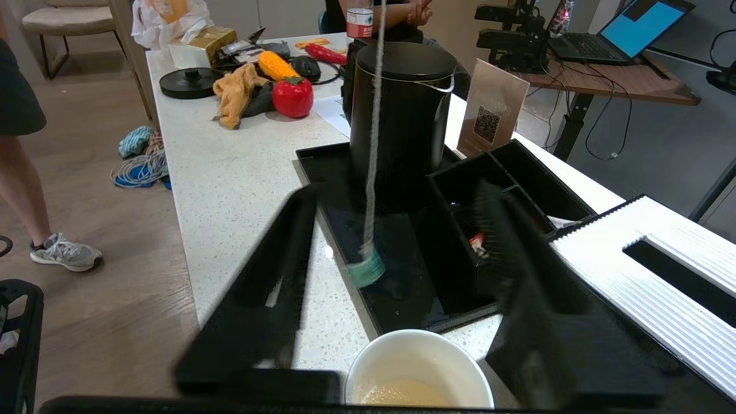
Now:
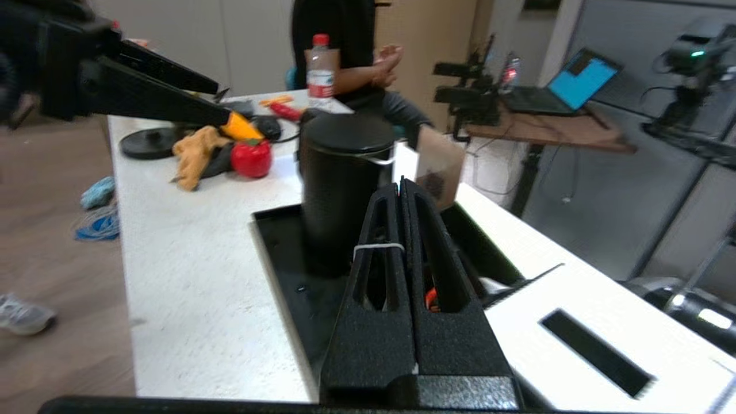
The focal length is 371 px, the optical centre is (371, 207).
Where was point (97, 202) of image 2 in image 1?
[133, 150]
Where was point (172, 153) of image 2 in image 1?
[212, 91]
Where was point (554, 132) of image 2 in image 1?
[607, 81]
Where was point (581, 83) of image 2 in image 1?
[640, 27]
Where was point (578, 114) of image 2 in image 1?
[634, 63]
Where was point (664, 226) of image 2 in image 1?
[717, 187]
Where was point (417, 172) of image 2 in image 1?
[465, 115]
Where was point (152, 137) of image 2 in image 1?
[190, 76]
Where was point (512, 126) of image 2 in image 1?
[560, 75]
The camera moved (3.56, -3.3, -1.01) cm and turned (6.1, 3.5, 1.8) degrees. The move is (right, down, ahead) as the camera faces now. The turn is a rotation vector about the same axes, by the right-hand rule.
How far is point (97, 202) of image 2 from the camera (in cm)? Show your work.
Match in image 1: (133, 150)
Lens distortion: small
With the camera's turn undone = (133, 150) rotated by (-6.1, -3.5, -1.8) degrees = (101, 196)
Disparity in y = 196 - 202 = -6 px, too small to triangulate
Depth ~ 210.3 cm
